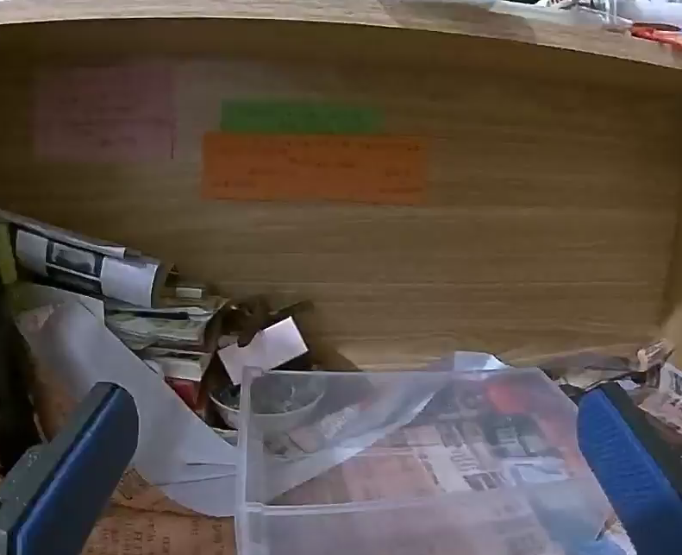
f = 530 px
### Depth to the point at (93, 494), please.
8.2cm

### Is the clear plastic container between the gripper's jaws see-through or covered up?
It is see-through, with the printed paper visible through it.

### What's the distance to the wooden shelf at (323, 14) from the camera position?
24.1cm

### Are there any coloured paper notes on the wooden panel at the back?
Yes, there are.

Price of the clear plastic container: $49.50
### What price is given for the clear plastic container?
$49.50

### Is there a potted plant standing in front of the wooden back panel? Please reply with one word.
No

